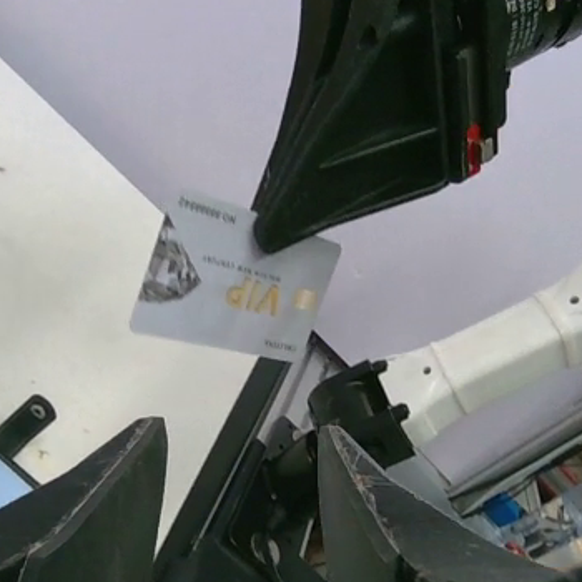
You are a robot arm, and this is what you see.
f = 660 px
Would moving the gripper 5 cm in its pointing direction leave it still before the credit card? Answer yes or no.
yes
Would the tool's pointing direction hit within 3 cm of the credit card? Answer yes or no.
no
